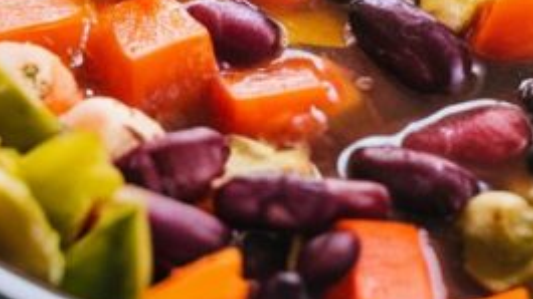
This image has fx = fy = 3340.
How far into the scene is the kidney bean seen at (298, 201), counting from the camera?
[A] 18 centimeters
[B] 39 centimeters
B
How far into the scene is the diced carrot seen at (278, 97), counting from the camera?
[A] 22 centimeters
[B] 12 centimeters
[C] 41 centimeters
C
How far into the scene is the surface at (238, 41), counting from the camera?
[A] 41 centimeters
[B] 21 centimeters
A
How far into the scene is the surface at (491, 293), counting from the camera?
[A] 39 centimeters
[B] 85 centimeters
A
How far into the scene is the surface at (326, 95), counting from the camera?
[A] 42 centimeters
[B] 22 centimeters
A
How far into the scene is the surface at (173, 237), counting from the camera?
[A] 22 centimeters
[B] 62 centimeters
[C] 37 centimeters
C
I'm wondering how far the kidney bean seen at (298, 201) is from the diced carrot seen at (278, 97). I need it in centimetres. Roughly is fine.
3 centimeters
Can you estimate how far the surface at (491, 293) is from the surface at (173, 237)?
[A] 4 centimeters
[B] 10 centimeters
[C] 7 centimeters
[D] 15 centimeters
A
